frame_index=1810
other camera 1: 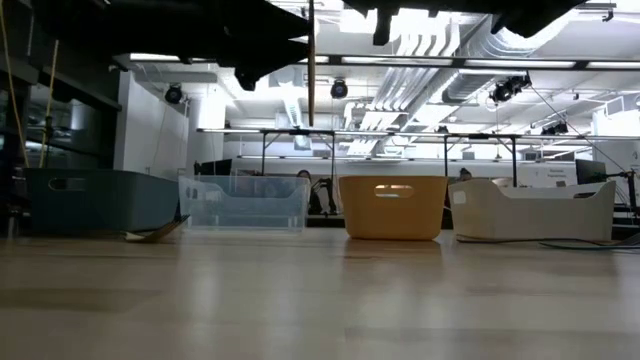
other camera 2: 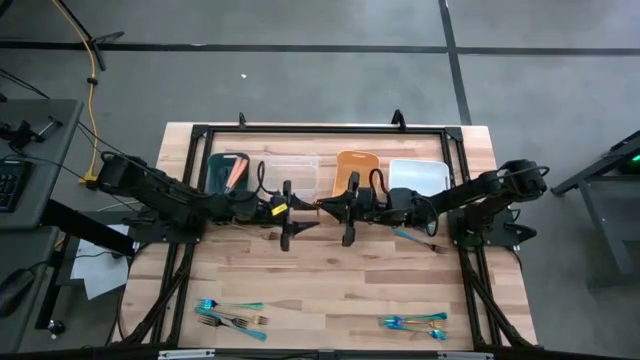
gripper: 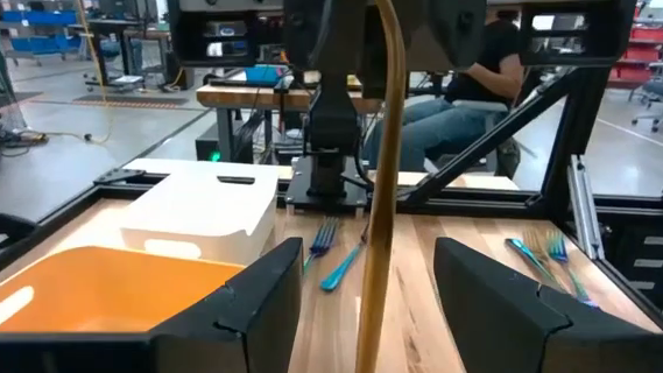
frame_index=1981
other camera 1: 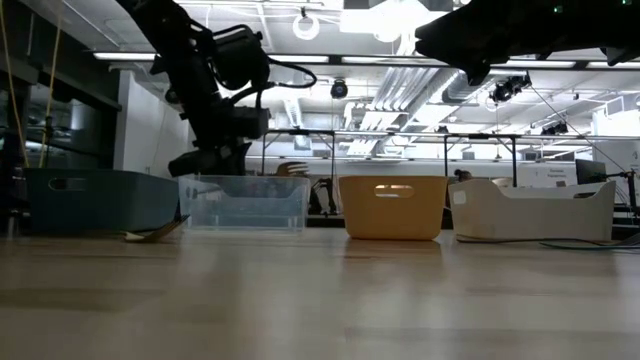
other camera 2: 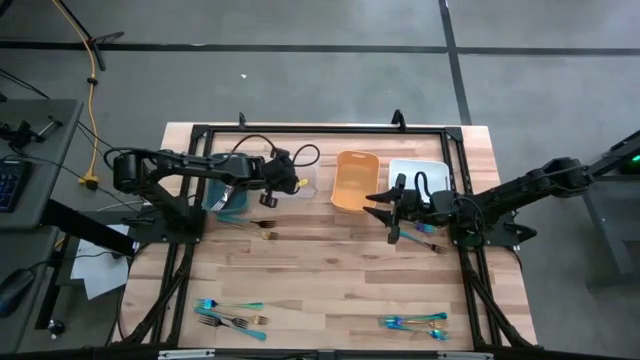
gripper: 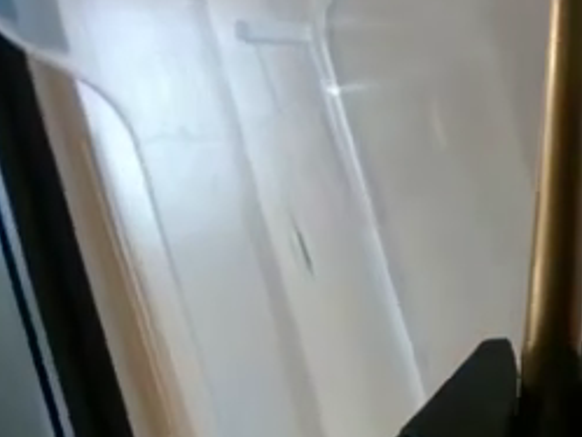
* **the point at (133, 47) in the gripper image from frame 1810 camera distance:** 508.4 centimetres.
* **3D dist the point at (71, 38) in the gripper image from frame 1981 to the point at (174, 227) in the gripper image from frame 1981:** 7.4 centimetres.
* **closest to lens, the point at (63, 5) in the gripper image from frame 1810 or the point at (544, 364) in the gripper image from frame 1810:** The point at (544, 364) in the gripper image from frame 1810.
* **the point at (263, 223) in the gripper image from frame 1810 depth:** 46.2 centimetres.
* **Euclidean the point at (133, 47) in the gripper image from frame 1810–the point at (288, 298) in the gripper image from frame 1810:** 595.9 centimetres.
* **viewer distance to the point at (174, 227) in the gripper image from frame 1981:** 25.3 centimetres.
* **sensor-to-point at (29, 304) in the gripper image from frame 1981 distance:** 29.9 centimetres.
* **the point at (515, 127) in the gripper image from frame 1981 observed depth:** 16.3 centimetres.
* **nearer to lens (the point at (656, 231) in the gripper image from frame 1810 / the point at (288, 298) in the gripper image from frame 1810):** The point at (288, 298) in the gripper image from frame 1810.
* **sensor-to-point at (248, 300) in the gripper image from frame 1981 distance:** 23.4 centimetres.
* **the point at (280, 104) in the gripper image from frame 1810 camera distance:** 160.5 centimetres.
